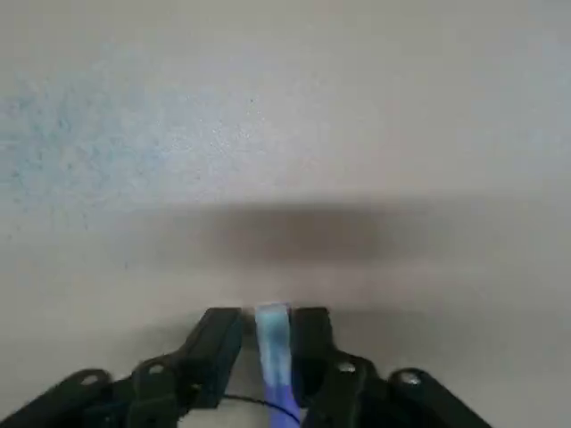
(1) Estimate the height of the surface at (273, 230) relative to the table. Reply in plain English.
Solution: It's 0 millimeters up.
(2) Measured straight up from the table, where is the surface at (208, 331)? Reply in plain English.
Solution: Its height is 39 millimeters.
